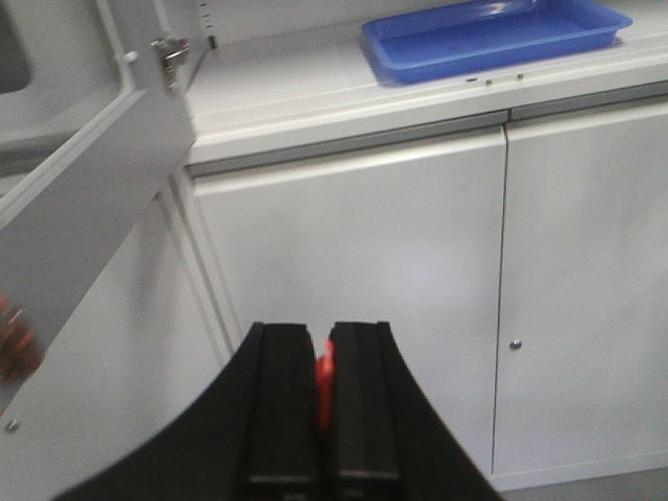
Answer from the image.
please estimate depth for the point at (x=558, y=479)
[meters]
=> 1.083 meters.
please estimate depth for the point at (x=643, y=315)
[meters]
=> 0.833 meters.
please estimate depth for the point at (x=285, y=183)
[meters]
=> 0.674 meters.
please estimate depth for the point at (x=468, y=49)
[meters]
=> 0.745 meters.
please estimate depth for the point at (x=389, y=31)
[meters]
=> 0.850 meters.
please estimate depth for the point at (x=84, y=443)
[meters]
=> 0.957 meters.
